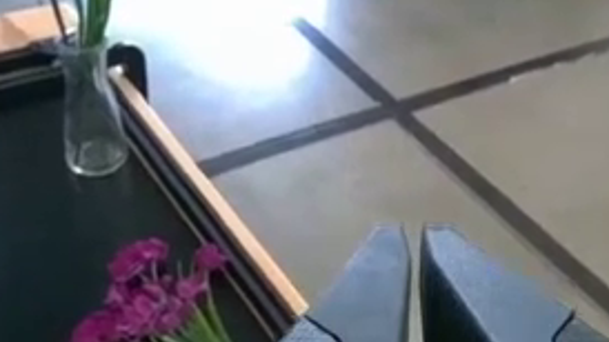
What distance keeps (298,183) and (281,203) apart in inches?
3.93

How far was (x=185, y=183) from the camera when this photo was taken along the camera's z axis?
2.403 ft

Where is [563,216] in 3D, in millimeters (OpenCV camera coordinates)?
(743, 130, 2025)

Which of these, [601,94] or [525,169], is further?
[601,94]

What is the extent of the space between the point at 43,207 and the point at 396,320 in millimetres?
684

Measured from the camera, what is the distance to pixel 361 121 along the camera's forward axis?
7.532 feet

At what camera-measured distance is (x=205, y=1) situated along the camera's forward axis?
9.216ft

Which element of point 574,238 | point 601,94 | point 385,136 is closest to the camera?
point 574,238

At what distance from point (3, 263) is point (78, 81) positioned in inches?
6.96

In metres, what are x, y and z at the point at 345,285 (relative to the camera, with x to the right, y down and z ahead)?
(0.005, 0.013, 0.084)

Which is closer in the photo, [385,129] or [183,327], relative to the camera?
[183,327]

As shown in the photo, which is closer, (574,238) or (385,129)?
(574,238)

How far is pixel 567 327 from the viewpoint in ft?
0.234

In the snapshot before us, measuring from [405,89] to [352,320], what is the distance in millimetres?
2418

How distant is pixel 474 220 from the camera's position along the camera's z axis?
1.982 m

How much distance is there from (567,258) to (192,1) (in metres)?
1.703

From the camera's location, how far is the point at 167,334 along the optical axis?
57.6 centimetres

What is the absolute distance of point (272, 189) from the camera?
2.018m

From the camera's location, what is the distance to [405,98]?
240.1 centimetres

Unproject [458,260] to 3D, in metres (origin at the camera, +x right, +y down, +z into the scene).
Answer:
(0.019, 0.011, 0.090)

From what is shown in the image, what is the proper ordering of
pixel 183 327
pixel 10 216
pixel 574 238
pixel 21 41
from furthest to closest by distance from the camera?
1. pixel 574 238
2. pixel 21 41
3. pixel 10 216
4. pixel 183 327

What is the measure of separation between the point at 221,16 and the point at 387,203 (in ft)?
3.680

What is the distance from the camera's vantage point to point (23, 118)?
0.810 metres
